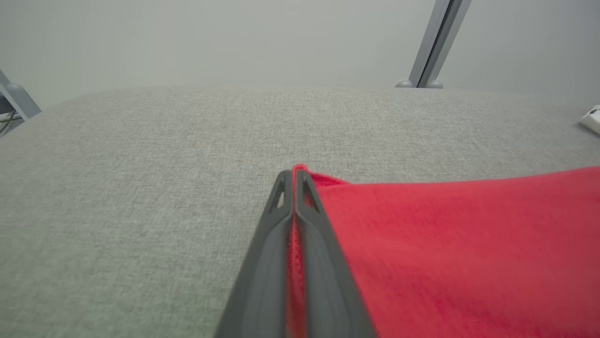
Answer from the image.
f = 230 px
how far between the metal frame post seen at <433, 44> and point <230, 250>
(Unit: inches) 22.9 in
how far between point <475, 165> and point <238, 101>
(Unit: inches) 8.3 in
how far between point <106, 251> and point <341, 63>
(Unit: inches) 20.1 in
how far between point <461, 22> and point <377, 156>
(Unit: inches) 18.9 in
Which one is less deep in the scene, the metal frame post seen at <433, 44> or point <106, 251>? point <106, 251>
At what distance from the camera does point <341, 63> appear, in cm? 51.0 cm
